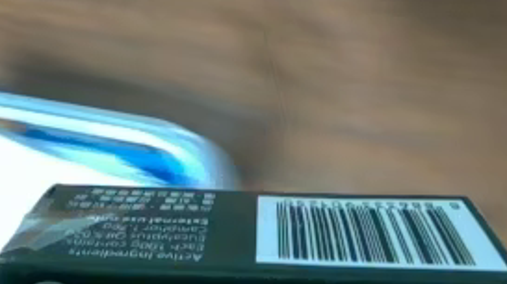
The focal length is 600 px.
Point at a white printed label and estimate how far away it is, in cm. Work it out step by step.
Location: (314, 232)
Endpoints: (256, 232), (485, 235)
Apparent size = √((485 - 256)² + (235 - 232)²) = 229 px
True size ≈ 3.0 cm
Depth = focal length × true size / apparent size = 600 × 3.0 / 229 = 7.9 cm
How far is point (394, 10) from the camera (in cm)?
28.0
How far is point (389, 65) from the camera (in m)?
0.28
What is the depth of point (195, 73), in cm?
28.6
